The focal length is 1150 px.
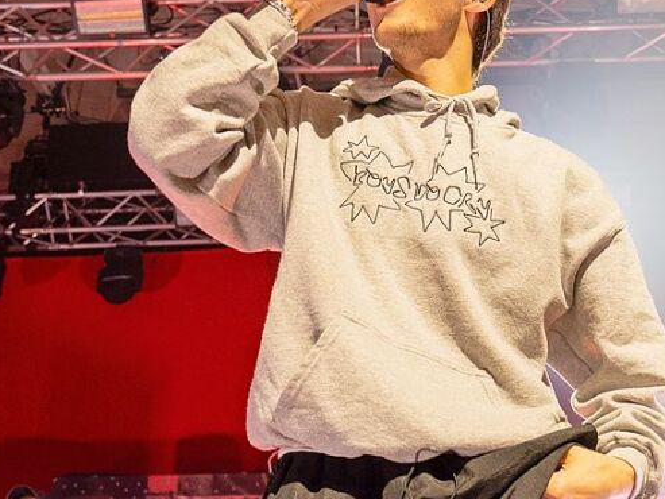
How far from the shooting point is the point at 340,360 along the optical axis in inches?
50.7

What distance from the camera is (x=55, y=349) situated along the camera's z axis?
687 centimetres

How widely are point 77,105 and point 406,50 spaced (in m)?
6.16

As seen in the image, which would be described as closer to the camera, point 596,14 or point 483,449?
point 483,449

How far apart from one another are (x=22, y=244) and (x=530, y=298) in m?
6.03

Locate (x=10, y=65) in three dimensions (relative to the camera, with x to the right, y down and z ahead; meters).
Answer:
(-1.87, -1.07, 6.68)

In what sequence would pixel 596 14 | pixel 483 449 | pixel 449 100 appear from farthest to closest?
pixel 596 14
pixel 449 100
pixel 483 449

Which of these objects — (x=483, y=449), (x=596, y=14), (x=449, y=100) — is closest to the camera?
(x=483, y=449)

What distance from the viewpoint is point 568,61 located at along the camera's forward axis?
19.6 ft

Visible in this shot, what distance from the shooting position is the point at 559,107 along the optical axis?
20.6ft

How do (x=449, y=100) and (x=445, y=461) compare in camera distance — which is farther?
(x=449, y=100)

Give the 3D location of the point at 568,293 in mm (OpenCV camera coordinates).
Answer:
(316, 59, 1530)

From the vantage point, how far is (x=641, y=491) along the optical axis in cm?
136

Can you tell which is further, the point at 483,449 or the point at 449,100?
the point at 449,100

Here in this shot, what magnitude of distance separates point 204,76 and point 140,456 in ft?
17.7

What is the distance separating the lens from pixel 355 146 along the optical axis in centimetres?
152

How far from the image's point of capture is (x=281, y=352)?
4.42 ft

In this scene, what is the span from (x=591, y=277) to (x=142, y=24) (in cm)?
451

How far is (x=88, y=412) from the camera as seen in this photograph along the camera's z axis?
667cm

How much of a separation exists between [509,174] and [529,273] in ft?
0.50

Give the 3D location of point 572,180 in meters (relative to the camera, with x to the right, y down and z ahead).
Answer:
(0.33, -0.10, 1.58)

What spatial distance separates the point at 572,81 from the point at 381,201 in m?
5.01

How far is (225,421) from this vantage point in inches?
258
